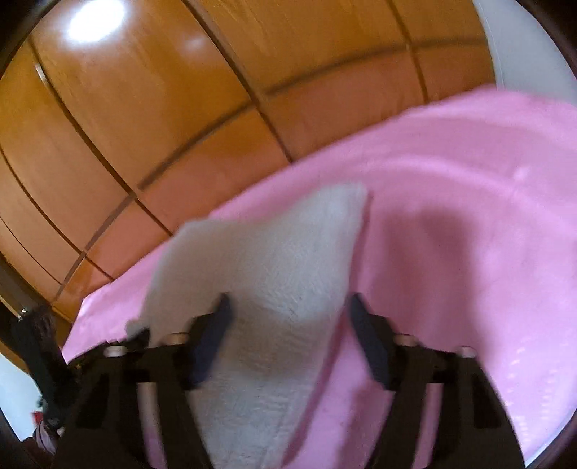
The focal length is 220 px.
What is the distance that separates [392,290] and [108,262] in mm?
859

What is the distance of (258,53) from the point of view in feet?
1.111

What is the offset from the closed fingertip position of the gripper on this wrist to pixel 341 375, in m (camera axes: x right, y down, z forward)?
(0.041, 0.065, 0.012)

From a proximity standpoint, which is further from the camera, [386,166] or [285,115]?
[285,115]

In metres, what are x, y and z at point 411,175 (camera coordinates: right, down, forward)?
(0.164, -0.084, 0.248)

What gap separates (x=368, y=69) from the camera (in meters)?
0.374

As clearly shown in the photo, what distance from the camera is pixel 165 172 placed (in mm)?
476

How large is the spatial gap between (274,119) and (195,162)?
209mm

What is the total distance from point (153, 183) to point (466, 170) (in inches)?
24.91

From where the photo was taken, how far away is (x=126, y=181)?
463mm

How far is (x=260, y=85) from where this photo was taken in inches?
15.25

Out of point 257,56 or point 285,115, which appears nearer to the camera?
point 257,56

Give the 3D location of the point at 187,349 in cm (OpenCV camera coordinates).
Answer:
(-3.7, 4.2, 7.1)

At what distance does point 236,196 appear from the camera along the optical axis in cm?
53.7

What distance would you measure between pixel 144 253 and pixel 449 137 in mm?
837

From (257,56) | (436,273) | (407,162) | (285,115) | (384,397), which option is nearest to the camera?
(384,397)

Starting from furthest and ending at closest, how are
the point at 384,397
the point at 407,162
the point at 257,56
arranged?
the point at 257,56, the point at 407,162, the point at 384,397

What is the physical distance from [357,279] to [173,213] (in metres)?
0.522

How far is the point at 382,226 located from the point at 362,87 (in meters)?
0.391

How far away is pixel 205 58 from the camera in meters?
0.326

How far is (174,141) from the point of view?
0.432 meters

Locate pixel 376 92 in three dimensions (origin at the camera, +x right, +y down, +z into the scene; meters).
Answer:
(0.216, -0.348, 0.412)

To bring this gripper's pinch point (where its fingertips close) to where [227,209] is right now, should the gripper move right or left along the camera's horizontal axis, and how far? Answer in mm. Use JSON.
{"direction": "left", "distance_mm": 136}

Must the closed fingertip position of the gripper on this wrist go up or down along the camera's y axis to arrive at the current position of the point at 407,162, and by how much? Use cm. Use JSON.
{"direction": "up", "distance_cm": 14.7}

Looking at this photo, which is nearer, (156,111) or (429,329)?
(429,329)

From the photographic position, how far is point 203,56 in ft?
1.060

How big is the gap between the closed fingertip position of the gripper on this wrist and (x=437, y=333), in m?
0.112
